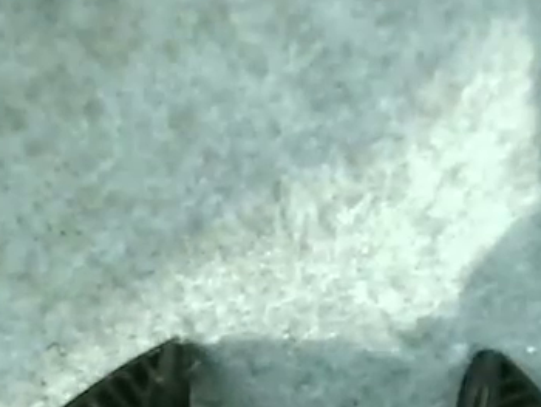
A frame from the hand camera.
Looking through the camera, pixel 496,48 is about 10.2 cm away.
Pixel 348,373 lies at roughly 12.0 cm from the camera.
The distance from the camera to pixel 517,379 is 11.0 cm.
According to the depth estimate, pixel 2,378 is 11.9 cm from the camera.
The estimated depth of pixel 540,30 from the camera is 10.1 cm.
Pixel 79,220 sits 10.9 cm from the camera.
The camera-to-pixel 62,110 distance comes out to 10.4 cm.
